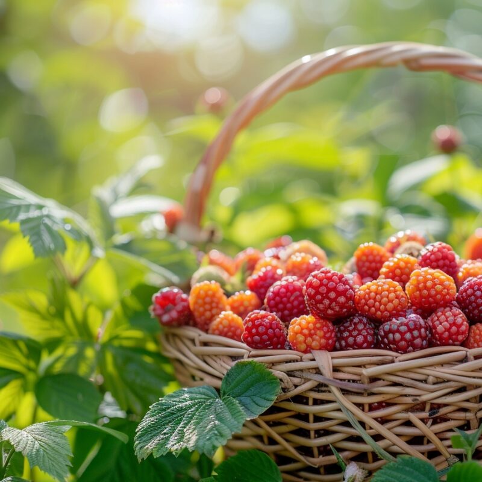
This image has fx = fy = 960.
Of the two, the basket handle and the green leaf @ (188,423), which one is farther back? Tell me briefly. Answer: The basket handle, by depth.
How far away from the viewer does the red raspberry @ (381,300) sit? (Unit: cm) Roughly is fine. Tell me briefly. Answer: Close to 38 centimetres.
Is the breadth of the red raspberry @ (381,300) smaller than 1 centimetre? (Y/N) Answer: N
